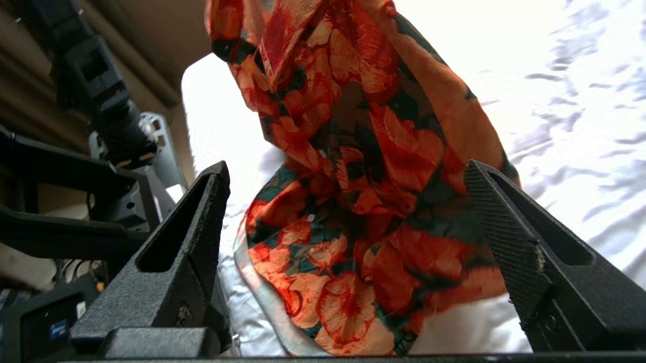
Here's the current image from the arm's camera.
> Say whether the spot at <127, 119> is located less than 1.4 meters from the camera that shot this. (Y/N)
Y
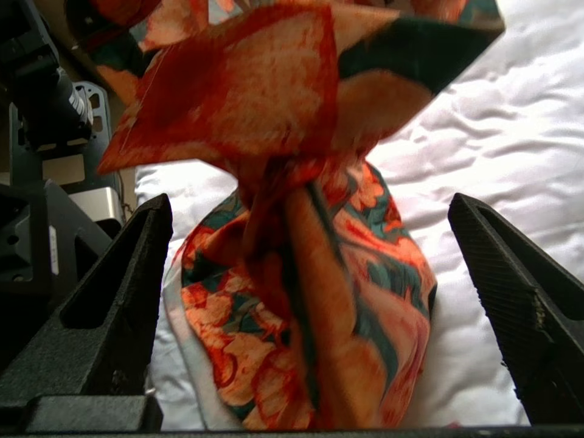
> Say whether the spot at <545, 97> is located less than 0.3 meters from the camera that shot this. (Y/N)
N
